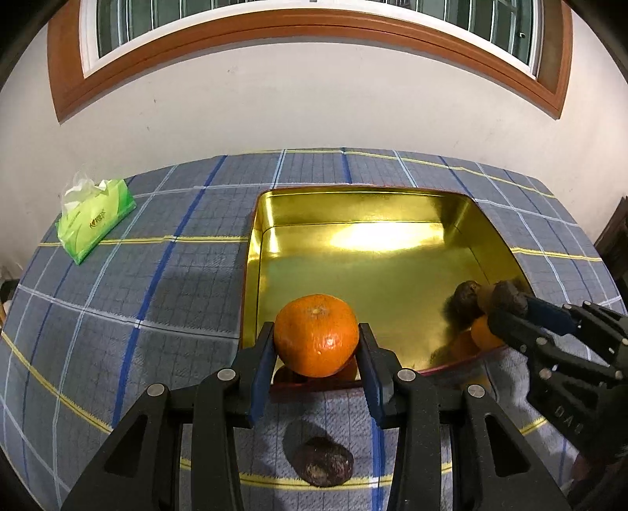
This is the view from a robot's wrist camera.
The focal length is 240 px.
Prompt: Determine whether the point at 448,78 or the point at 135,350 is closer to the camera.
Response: the point at 135,350

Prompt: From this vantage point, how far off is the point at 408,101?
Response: approximately 431 millimetres

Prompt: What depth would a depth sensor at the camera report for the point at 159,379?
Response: approximately 151 millimetres

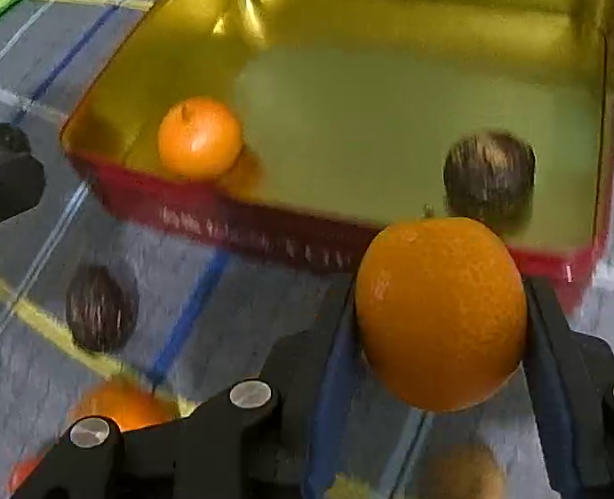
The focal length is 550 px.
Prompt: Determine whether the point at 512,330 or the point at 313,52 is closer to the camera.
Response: the point at 512,330

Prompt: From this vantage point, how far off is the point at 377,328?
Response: approximately 104 millimetres

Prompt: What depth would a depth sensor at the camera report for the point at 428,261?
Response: approximately 101 millimetres

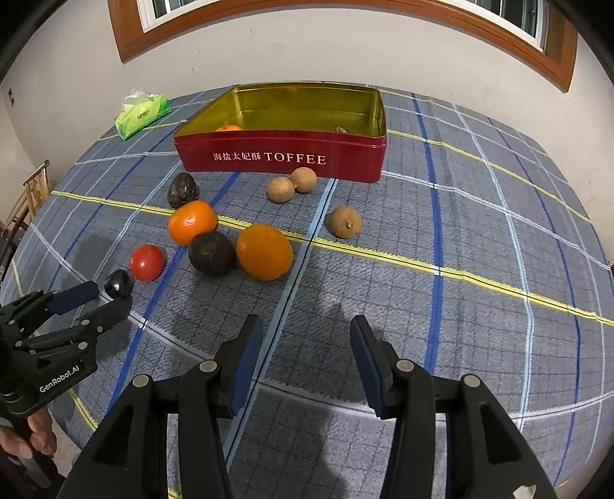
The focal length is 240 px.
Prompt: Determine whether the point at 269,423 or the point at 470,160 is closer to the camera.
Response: the point at 269,423

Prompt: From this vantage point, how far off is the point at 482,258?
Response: approximately 168 millimetres

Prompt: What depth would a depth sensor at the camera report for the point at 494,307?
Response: approximately 143 millimetres

